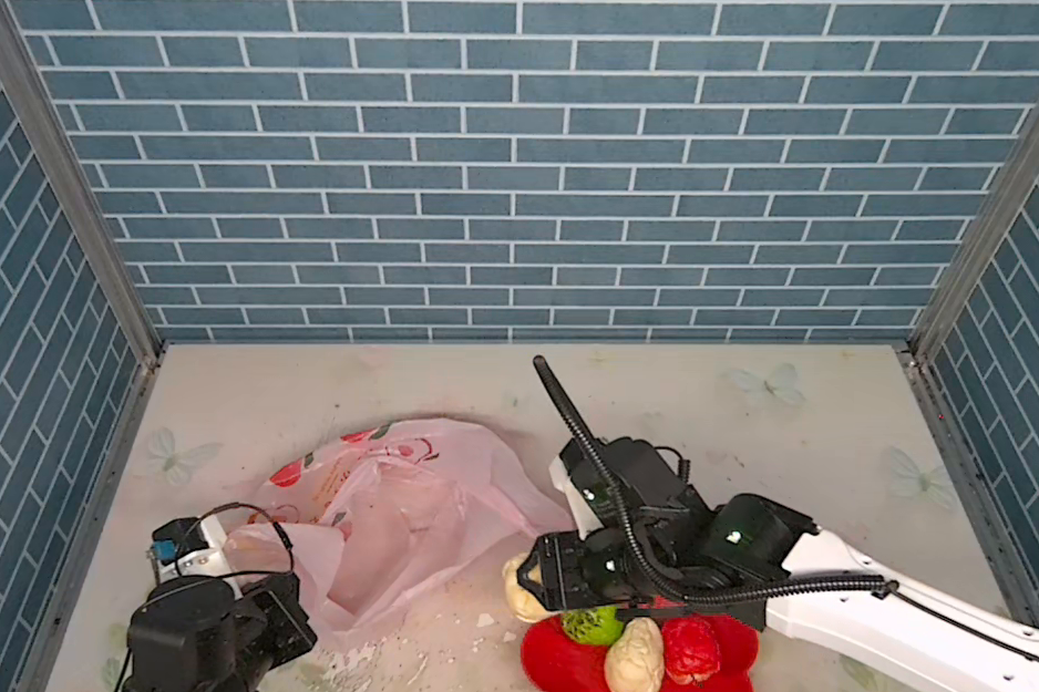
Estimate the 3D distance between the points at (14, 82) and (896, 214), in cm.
110.0
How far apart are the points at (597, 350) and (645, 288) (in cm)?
11.6
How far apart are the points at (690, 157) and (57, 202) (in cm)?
80.5
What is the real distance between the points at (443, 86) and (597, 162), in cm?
21.4
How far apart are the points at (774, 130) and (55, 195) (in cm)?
90.2
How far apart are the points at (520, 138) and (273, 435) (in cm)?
51.5
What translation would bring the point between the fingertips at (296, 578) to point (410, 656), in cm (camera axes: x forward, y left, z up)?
16.2, -8.7, -12.0
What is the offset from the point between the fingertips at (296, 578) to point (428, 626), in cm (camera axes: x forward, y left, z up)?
18.7, -10.5, -9.2
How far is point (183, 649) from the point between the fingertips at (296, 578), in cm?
23.4
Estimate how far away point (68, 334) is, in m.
1.06
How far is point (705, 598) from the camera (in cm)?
53.9
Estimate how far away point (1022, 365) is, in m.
1.05
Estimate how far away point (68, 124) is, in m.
0.99
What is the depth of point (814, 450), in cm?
111.1
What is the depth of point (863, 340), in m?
1.27
